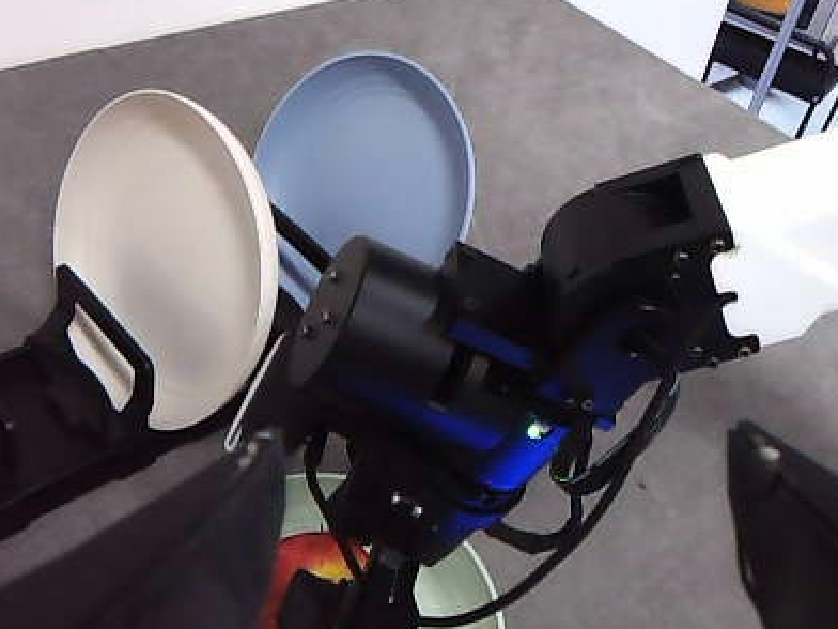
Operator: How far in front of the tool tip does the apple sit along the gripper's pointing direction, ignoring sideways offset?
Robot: Looks like 0.294 m.
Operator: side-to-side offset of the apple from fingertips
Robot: Estimate: 0.098 m left.
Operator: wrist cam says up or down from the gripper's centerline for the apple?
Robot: Down, in the image.
